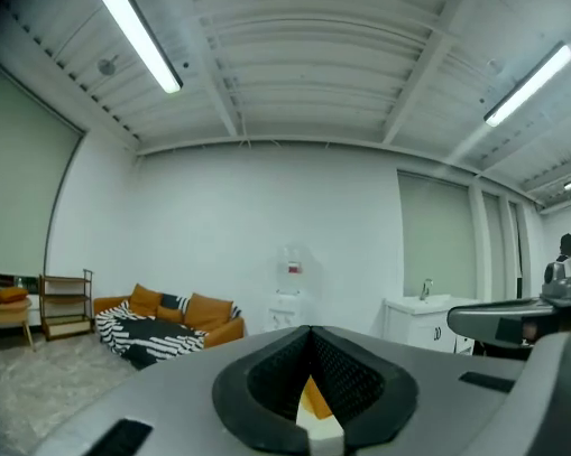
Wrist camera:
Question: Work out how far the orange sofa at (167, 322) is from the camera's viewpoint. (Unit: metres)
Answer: Approximately 1.511 metres.

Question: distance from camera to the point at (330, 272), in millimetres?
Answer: Approximately 1685 millimetres.

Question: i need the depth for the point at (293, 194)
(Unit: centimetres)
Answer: Approximately 196.4 centimetres.

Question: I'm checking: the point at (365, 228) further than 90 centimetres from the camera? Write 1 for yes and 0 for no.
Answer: 1

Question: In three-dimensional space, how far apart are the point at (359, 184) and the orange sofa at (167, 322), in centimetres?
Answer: Approximately 270.2 centimetres.

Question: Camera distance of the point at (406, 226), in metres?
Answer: Approximately 1.839 metres.

